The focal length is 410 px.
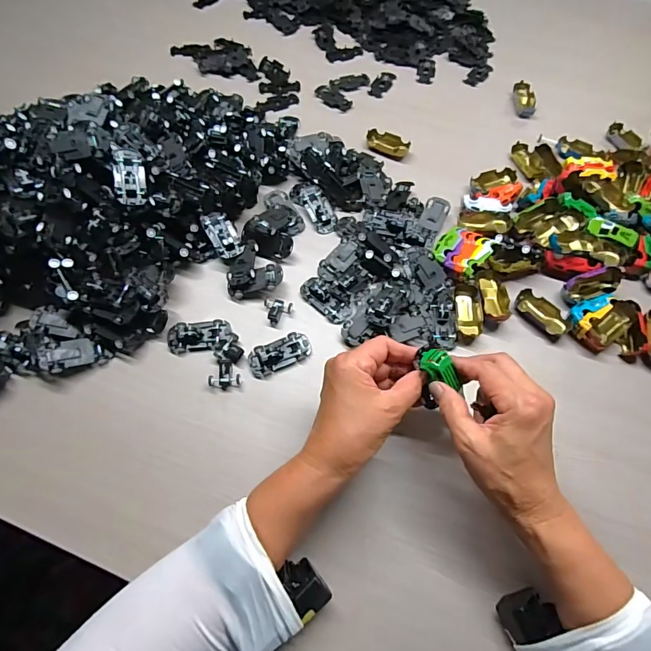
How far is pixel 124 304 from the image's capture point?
437mm

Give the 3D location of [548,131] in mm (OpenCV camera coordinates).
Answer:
(340, -296, 596)

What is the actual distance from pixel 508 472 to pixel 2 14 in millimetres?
1131

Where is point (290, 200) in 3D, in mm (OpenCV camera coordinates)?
(-44, -162, 531)

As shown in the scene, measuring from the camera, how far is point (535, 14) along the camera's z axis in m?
0.737

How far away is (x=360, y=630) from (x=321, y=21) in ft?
2.929

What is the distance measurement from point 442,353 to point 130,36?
0.816 metres

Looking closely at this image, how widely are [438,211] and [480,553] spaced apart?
1.256 feet

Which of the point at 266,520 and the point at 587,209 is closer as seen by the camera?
the point at 266,520

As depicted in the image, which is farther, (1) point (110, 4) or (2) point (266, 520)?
(1) point (110, 4)

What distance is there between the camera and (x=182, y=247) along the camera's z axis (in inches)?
18.73

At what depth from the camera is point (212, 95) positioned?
1.986 feet

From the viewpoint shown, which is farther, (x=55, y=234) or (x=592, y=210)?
(x=592, y=210)

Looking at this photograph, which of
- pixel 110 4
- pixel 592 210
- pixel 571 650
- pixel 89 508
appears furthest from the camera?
pixel 110 4

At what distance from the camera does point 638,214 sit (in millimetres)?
488

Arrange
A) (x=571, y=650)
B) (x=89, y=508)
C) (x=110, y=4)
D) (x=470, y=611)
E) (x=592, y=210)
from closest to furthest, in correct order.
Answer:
1. (x=571, y=650)
2. (x=470, y=611)
3. (x=89, y=508)
4. (x=592, y=210)
5. (x=110, y=4)

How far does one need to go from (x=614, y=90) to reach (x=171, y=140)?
708mm

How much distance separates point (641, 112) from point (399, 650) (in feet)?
2.654

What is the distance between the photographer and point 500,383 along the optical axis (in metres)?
0.304

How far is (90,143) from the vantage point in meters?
0.446

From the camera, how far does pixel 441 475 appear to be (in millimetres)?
397

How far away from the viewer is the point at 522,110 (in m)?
0.615

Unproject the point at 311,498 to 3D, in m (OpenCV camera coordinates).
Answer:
(-0.009, 0.128, 0.307)
